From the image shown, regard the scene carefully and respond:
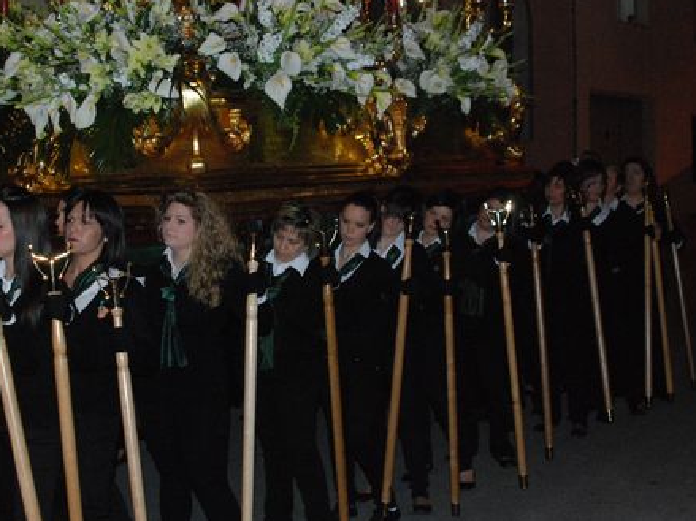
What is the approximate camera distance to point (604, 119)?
808 inches

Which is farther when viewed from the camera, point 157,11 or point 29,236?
point 157,11

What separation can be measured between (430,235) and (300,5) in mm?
1360

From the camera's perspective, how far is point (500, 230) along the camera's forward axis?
6239mm

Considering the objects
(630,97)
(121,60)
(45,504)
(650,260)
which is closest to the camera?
(45,504)

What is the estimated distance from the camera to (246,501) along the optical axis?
453 cm

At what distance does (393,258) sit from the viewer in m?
6.22

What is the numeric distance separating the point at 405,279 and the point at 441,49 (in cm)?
245

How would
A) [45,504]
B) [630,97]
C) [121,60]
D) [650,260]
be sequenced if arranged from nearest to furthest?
[45,504] < [121,60] < [650,260] < [630,97]

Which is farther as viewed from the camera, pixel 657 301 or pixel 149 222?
pixel 657 301

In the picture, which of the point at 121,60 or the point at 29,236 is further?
the point at 121,60

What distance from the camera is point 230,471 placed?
23.5ft

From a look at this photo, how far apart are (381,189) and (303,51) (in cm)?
144

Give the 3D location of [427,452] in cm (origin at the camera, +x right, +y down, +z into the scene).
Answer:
(38, 92, 618)

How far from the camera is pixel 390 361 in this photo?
6192 millimetres

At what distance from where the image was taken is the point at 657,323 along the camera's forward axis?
866 cm

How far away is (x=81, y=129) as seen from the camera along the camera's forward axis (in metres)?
5.95

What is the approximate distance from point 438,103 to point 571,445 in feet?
7.21

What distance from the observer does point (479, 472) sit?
22.8 ft

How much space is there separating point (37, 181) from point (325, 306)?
1.81 meters

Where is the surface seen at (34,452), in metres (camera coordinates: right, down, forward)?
(-1.07, 0.65, 4.38)

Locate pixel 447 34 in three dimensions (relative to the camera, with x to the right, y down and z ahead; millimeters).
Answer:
(616, -1398, 7911)

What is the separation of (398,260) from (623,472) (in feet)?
5.75
